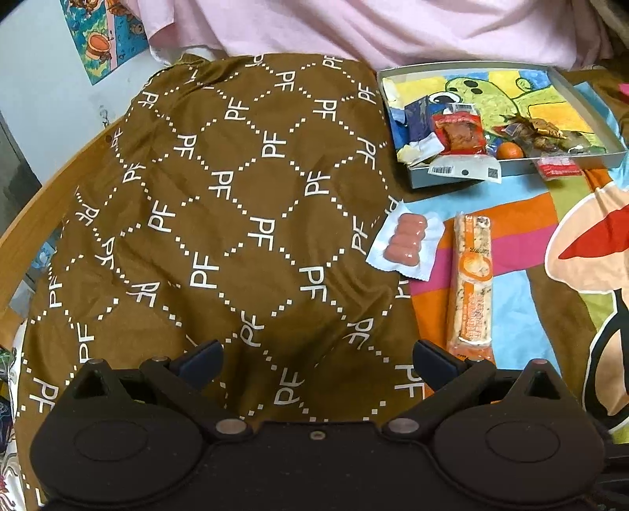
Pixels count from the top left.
<question>nearer the camera? the long orange cracker packet seen at <472, 283> or the point at <251, 194></question>
<answer>long orange cracker packet seen at <472, 283></answer>
<question>Is it more than 20 cm from the camera to the small orange seen at <510, 150>? Write 1 for yes and 0 for no.</question>
<answer>1</answer>
<question>From this vantage point, how far off is the point at <386, 301>? Answer in centimeters. Roughly is fine.</question>
<answer>26</answer>
<question>Report the depth value at the point at <357, 242>. Answer in centimeters. Roughly is fine.</question>
<answer>27</answer>
<question>If I'm looking through this camera, how far away is the point at <367, 392>? Answer in centimeters. Roughly is fine.</question>
<answer>21</answer>
<question>Relative to the camera, is the point at <560, 267> nearer than the point at <132, 324>? Write 1 for yes and 0 for no.</question>
<answer>0</answer>
<question>In this image, is the point at <438, 332> over 10 cm away from the camera? Write 1 for yes and 0 for no.</question>
<answer>1</answer>
<question>how far apart the long orange cracker packet seen at <472, 283> and the small orange seen at <510, 150>
Answer in centimeters. Roughly is fine.</question>
<answer>17</answer>
